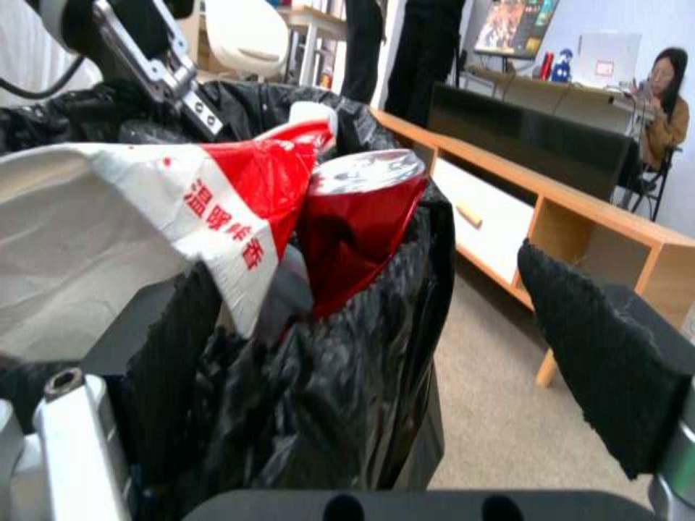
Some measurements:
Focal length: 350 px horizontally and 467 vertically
1. Find the depth of the spot at pixel x=450, y=51. Roughly is fine.
Looks like 220cm.
2. The spot at pixel x=652, y=186 is it farther from camera than the spot at pixel x=531, y=374? Reply YES or NO.
YES.
3. How far away does the spot at pixel x=509, y=401 sit from the point where this was shot? Roughly is fine.
Estimated at 90cm.
4. Which is nearer to us in this shot, the spot at pixel x=479, y=166 or the spot at pixel x=552, y=409?
It looks like the spot at pixel x=552, y=409 is nearer.
5. Camera distance of the spot at pixel x=528, y=413? Roughly is fine.
Looks like 88cm.
